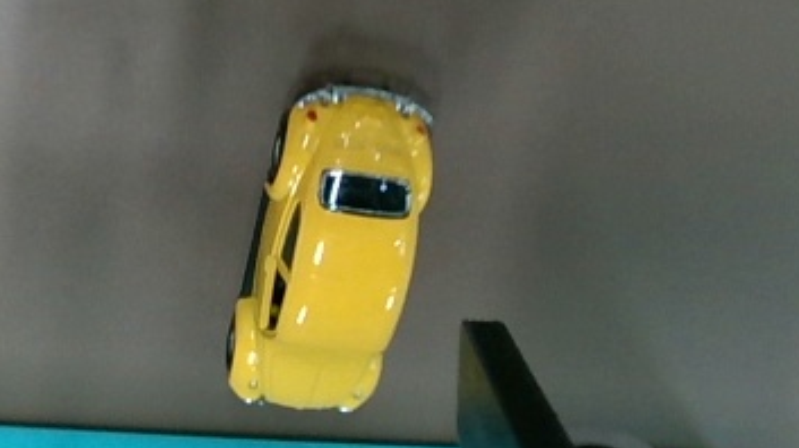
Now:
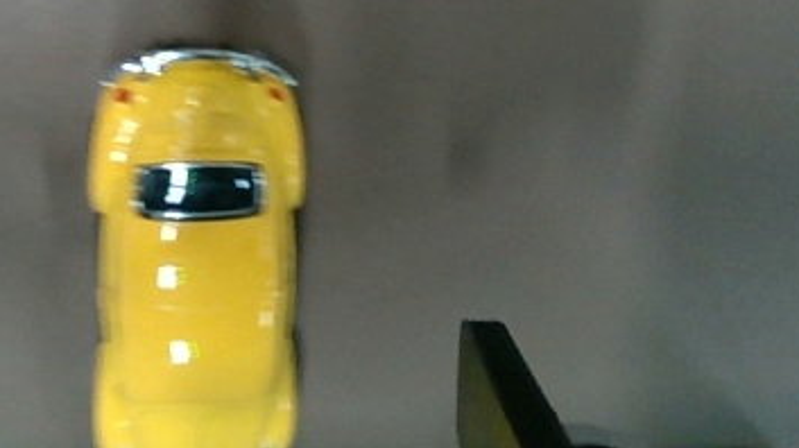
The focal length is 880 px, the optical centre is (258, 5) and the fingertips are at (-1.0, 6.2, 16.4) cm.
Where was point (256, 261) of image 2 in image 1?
[392, 253]
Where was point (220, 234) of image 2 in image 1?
[369, 229]
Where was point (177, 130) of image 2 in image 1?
[354, 147]
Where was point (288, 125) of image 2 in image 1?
[425, 154]
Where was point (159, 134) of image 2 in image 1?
[340, 148]
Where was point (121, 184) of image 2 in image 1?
[303, 180]
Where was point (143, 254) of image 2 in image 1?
[315, 235]
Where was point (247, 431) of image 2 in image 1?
[348, 380]
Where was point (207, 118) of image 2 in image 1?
[371, 141]
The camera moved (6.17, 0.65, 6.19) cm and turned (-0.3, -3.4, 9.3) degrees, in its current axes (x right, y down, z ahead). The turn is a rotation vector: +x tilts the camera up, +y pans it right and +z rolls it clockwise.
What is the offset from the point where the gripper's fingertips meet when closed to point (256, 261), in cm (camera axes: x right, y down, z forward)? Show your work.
In image 1: (392, 253)
Lens distortion: small
Without the rotation = (392, 253) rotated by (0.3, 3.4, -9.3) degrees = (484, 222)
Parallax in x = 484 - 256 = 228 px
Pixels from centre = 484 - 258 = 226 px
Depth = (focal length · move right - pixels from centre · move ahead) / parallax = (880 · 6.17 - 226 · 6.19) / 228 = (5429.6 - 1398.94) / 228 = 4030.66 / 228 = 17.7 cm
Right of the camera = (x - centre x) · depth / focal length = (256 - 258) · 17.7 / 880 = 0.0 cm
Down from the camera = (y - centre y) · depth / focal length = (261 - 5) · 17.7 / 880 = 5.1 cm
Offset = (right, down, depth) - fingertips = (0.0, 5.1, 17.7) - (-1.0, 6.2, 16.4) = (1.0, -1.1, 1.3) cm
Would closing now pinch that exact spot? maybe
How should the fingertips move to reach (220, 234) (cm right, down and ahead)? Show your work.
In image 1: (369, 229)
Lens distortion: small
Without the rotation = (369, 229) rotated by (0.3, 3.4, -9.3) degrees = (457, 201)
Parallax in x = 457 - 220 = 237 px
Pixels from centre = 457 - 258 = 199 px
Depth = (focal length · move right - pixels from centre · move ahead) / parallax = (880 · 6.17 - 199 · 6.19) / 237 = (5429.6 - 1231.81) / 237 = 4197.79 / 237 = 17.7 cm
Right of the camera = (x - centre x) · depth / focal length = (220 - 258) · 17.7 / 880 = -0.8 cm
Down from the camera = (y - centre y) · depth / focal length = (234 - 5) · 17.7 / 880 = 4.6 cm
Offset = (right, down, depth) - fingertips = (-0.8, 4.6, 17.7) - (-1.0, 6.2, 16.4) = (0.2, -1.6, 1.3) cm
Would closing now pinch that exact spot? maybe
